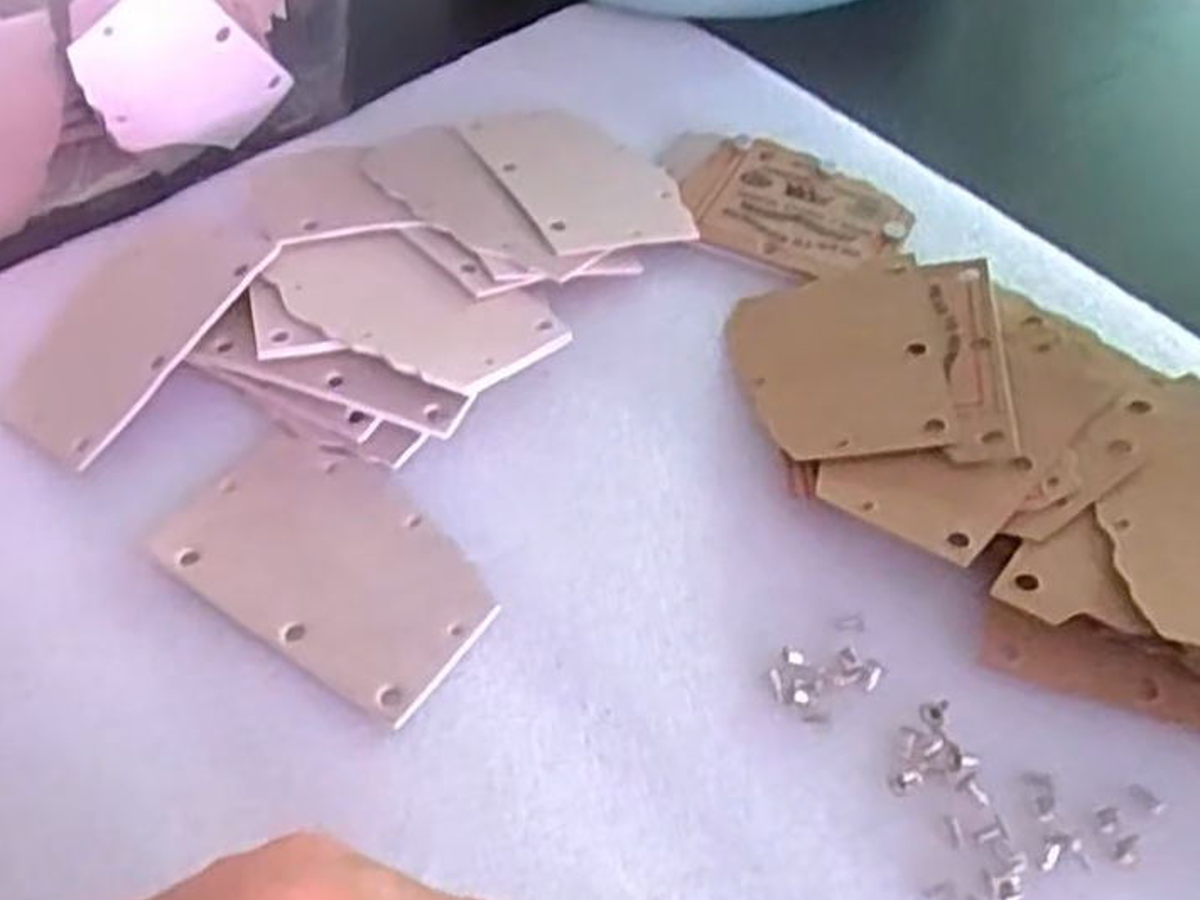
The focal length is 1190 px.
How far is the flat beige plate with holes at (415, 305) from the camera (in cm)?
34.1
